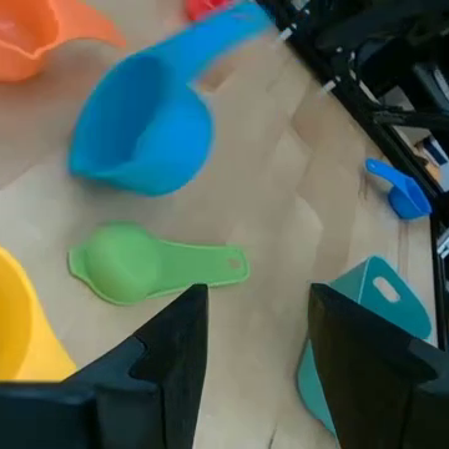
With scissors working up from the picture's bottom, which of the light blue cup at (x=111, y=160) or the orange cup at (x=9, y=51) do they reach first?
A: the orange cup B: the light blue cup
B: the light blue cup
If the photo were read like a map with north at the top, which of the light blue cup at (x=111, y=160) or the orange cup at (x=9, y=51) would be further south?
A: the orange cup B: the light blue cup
B: the light blue cup
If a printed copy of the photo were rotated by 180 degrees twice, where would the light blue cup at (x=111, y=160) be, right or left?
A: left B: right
A: left
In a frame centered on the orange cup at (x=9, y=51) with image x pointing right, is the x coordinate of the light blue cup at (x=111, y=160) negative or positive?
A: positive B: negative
A: positive
